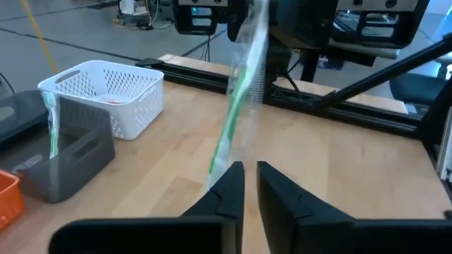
Is the separation between the grey bin near (54, 178) and the tool tip below 15 cm? (Y/N) Answer: N.
